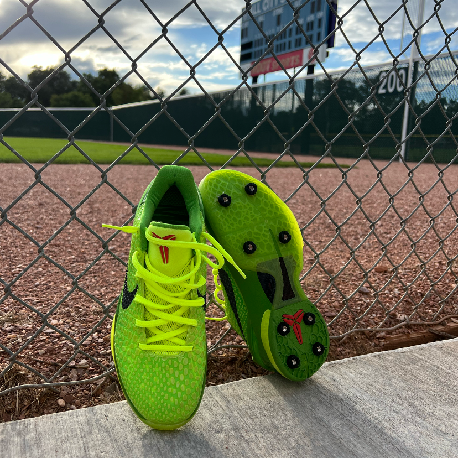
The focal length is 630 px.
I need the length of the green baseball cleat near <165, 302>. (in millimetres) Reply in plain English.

close to 270 millimetres

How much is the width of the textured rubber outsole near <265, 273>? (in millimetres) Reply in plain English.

97 millimetres

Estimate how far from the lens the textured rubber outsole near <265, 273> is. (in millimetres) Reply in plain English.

Approximately 730 millimetres.

